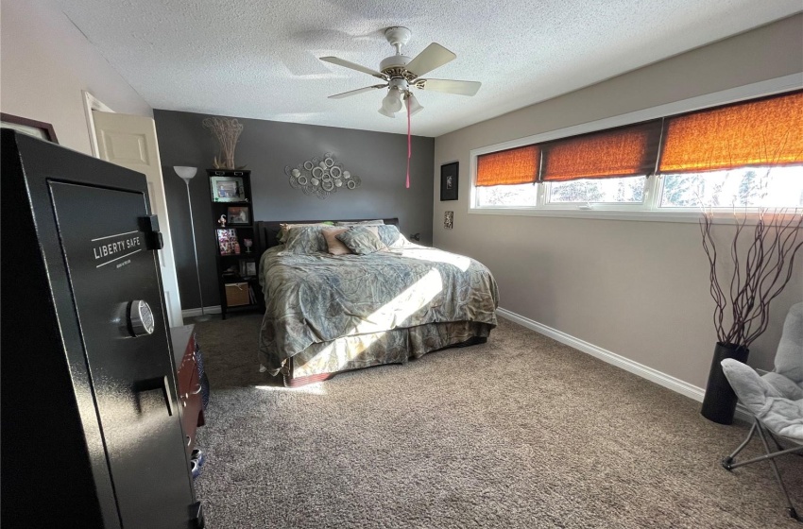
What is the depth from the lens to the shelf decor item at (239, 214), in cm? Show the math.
Opposite edges: (226, 215), (249, 215)
True size across the view ~ 26.9 cm
Size in the image = 249 - 226 = 23 px
Focal length ~ 330 px
Depth = focal length * true size / size in the image = 330 * 26.9 / 23 = 386.0 cm
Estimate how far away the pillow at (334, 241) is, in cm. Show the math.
Opposite edges: (336, 227), (336, 255)
True size across the view ~ 31.0 cm
Size in the image = 255 - 227 = 28 px
Depth = focal length * true size / size in the image = 330 * 31.0 / 28 = 365.4 cm
